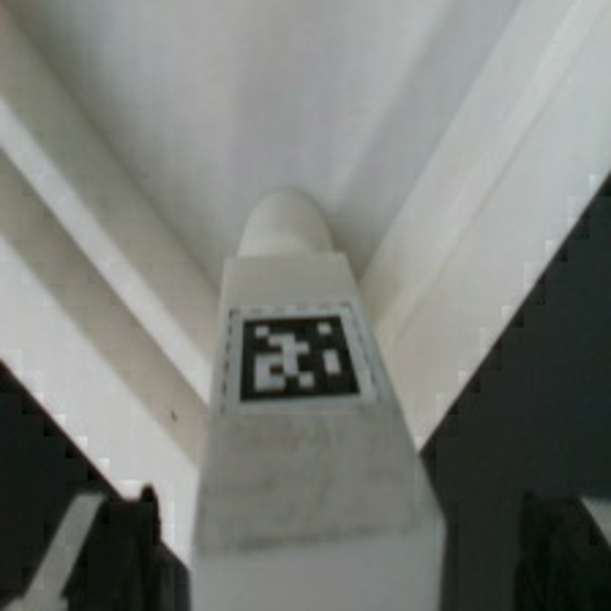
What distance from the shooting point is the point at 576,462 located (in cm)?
16.7

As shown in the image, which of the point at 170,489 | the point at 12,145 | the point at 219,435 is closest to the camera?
the point at 219,435

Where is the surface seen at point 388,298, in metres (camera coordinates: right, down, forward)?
(0.022, 0.000, 0.123)

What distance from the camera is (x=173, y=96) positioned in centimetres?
13.3

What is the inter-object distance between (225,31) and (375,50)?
45mm

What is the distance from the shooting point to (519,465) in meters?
0.167

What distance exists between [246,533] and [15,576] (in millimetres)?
175

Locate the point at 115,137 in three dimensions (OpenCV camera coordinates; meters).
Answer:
(-0.061, -0.029, 0.135)

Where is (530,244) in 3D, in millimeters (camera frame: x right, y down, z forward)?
(60, -9, 118)

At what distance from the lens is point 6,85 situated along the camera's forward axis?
0.369 feet

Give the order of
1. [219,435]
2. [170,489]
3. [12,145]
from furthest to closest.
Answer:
[170,489], [12,145], [219,435]

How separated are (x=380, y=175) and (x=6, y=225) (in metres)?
0.111

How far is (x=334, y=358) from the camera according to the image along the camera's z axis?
0.077 meters

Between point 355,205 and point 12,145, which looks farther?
point 355,205

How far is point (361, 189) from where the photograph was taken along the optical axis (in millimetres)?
141

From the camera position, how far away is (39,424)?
0.159 m

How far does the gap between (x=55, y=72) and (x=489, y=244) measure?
13.0cm

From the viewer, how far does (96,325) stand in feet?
0.425

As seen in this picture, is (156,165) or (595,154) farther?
(156,165)

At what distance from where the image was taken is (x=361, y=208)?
0.465 ft

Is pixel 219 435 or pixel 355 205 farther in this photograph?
pixel 355 205

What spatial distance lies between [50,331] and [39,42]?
0.049 meters

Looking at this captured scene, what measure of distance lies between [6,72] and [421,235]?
4.53 inches
